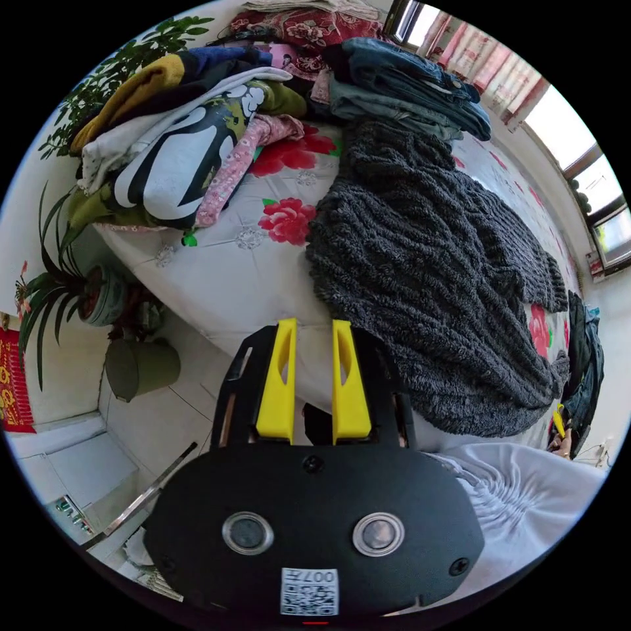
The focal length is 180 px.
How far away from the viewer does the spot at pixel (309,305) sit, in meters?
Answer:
0.199 meters
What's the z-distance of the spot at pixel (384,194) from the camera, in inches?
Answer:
7.9 inches
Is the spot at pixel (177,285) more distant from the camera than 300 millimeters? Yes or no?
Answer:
No
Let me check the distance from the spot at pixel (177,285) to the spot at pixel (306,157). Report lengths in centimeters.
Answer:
28.5 centimeters
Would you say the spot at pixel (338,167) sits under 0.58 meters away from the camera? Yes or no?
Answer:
Yes
